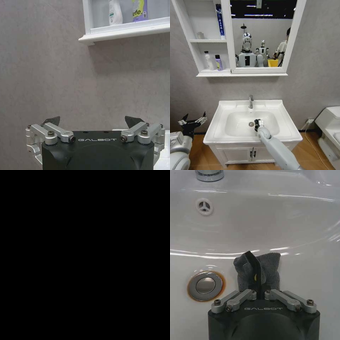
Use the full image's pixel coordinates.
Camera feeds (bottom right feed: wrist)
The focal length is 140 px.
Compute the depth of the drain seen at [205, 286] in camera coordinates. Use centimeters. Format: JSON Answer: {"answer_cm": 24.8}
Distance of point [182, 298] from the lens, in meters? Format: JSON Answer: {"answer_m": 0.230}
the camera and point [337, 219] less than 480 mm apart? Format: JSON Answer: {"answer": true}
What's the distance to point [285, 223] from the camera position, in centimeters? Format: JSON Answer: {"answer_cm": 24.6}
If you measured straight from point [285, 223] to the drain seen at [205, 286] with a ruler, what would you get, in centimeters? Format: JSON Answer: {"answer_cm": 18.4}
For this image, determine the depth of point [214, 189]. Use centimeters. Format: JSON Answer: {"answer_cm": 22.9}
